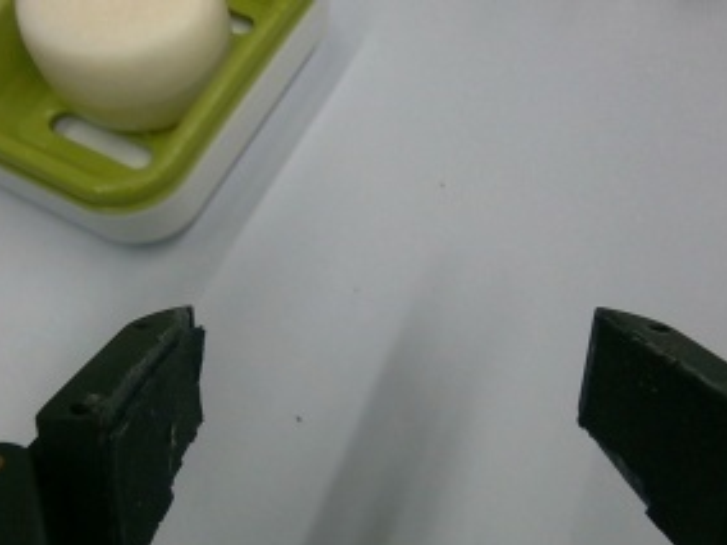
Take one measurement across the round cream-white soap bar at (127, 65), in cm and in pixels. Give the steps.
True span: about 5.5 cm
Edges: (37, 65), (218, 65)
Span in pixels = 218 - 37 = 181 px
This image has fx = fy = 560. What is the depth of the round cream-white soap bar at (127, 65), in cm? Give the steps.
Distance = focal length * true span / span in pixels = 560 * 5.5 / 181 = 17.0 cm
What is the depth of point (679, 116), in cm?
22.1
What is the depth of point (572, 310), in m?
0.187
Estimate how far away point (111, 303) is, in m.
0.184
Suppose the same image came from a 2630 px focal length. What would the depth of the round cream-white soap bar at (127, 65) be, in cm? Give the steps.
Distance = focal length * true span / span in pixels = 2630 * 5.5 / 181 = 79.9 cm
